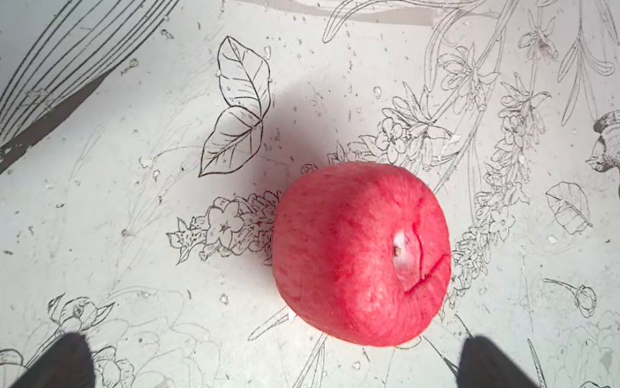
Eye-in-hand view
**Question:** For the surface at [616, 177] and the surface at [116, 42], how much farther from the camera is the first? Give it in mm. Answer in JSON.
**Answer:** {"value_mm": 172}

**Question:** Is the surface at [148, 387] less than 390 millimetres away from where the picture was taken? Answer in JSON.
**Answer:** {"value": true}

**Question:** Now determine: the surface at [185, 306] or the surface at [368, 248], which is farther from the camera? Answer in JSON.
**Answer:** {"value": "surface at [185, 306]"}

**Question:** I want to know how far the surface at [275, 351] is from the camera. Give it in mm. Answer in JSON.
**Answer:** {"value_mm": 244}

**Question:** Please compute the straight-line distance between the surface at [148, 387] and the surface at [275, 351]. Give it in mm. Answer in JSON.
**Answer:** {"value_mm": 60}

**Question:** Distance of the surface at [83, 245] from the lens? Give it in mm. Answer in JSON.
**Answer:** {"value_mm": 200}

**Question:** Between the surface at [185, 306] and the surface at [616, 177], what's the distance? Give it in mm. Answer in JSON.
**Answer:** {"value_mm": 328}

